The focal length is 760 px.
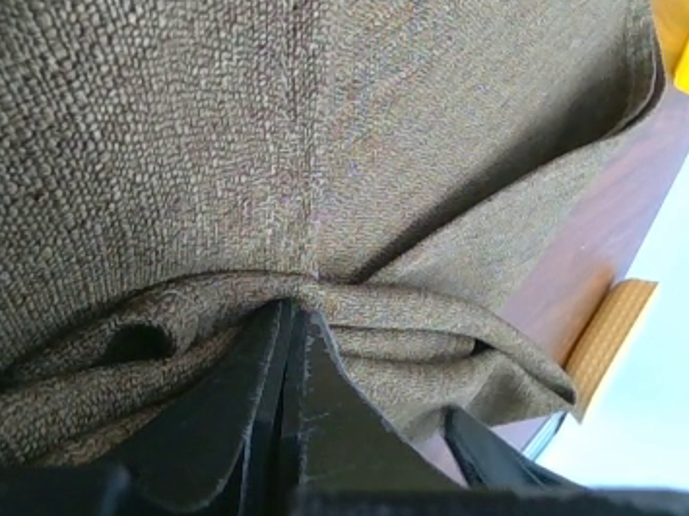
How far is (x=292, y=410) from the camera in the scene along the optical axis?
0.093 meters

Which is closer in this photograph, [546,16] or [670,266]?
[546,16]

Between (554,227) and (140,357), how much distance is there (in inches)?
7.58

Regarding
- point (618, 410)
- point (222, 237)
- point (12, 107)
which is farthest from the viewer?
point (618, 410)

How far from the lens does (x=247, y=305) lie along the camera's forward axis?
5.38 inches

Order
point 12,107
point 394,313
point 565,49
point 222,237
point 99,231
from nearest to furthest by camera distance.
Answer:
1. point 12,107
2. point 99,231
3. point 222,237
4. point 394,313
5. point 565,49

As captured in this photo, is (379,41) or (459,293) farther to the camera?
(459,293)

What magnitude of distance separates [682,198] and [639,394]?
23.3 cm

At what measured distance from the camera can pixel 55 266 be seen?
9.6 centimetres

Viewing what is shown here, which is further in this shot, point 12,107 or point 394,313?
point 394,313

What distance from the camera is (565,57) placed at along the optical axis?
8.95 inches

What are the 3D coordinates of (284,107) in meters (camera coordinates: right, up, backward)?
(-0.010, 0.024, -0.118)

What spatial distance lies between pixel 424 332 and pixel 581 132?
0.120 metres

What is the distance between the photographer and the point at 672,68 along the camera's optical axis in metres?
0.421

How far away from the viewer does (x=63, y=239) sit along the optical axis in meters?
0.094

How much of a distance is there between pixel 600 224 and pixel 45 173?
460 millimetres

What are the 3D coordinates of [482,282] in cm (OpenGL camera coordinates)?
(4.5, -0.8, -25.1)

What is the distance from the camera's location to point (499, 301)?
28.0 cm

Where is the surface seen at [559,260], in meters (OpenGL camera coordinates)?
(0.125, -0.001, -0.442)

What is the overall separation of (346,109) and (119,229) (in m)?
0.054

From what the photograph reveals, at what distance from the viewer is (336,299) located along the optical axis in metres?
0.164

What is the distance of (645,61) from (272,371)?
230mm

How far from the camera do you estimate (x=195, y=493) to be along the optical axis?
0.211 feet
